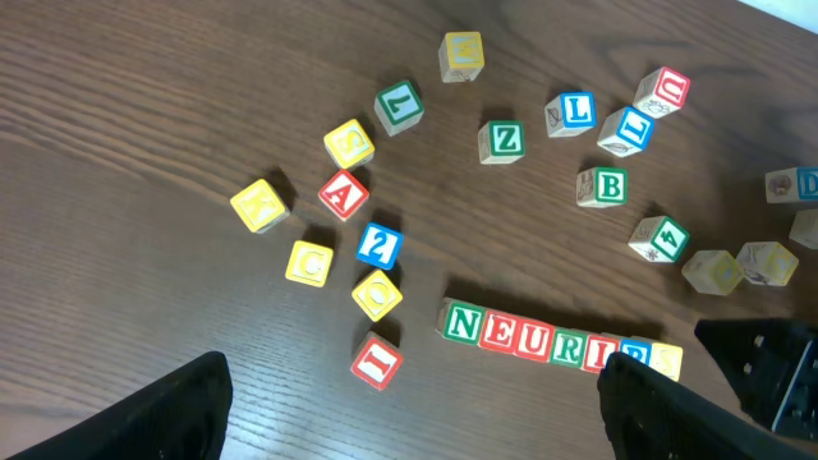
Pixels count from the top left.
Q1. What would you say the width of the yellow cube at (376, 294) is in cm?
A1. To fit around the yellow cube at (376, 294), the fingers should spread 2.9 centimeters.

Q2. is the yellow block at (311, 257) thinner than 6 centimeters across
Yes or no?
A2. yes

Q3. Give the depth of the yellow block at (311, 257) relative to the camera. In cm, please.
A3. The camera depth at the yellow block at (311, 257) is 31.4 centimeters.

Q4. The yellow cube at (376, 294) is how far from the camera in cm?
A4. From the viewpoint of this photo, the yellow cube at (376, 294) is 32.0 centimeters away.

